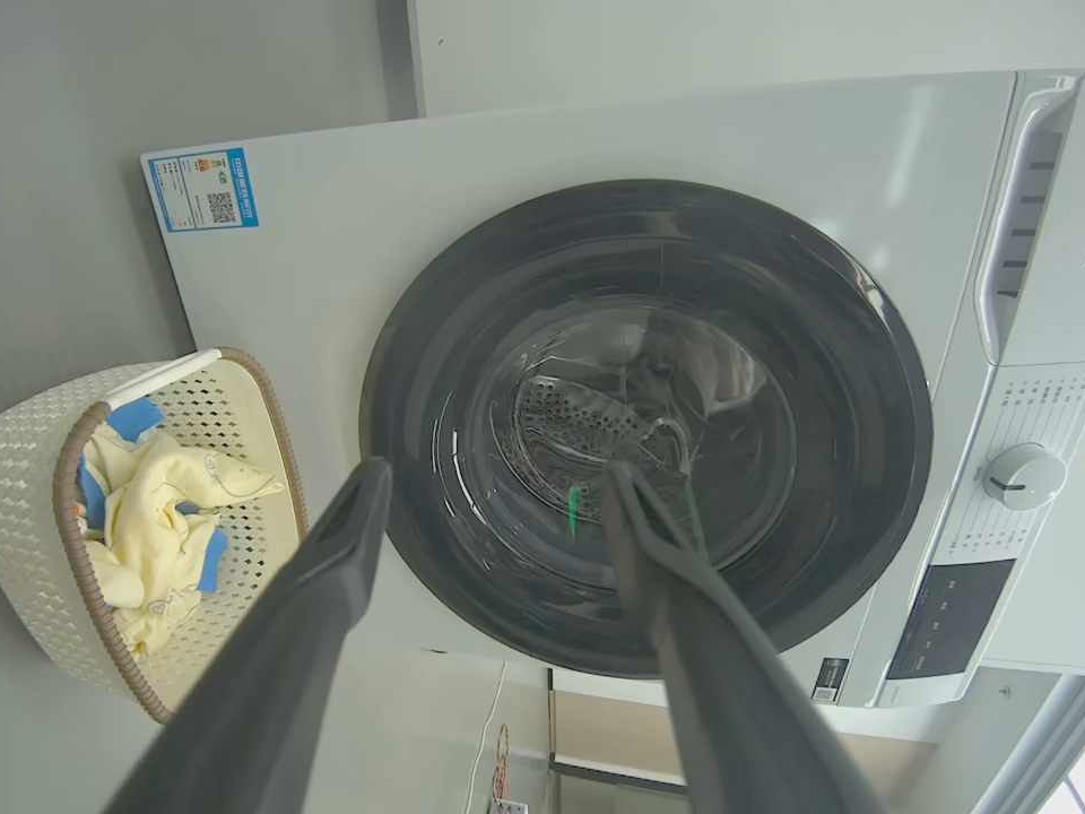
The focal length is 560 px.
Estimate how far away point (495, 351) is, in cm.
50.7
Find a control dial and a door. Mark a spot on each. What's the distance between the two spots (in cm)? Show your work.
Control dial: at (1024, 476), depth ≈ 44.8 cm
Door: at (470, 293), depth ≈ 45.0 cm
Gap in the image plane ≈ 48.7 cm
Depth gap = 45.0 − 44.8 = 0.2 cm
Total distance = √(gap in the image plane² + depth gap²) = √(48.7² + 0.2²) = 48.7 cm
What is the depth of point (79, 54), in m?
0.492
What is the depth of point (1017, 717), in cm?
299.7
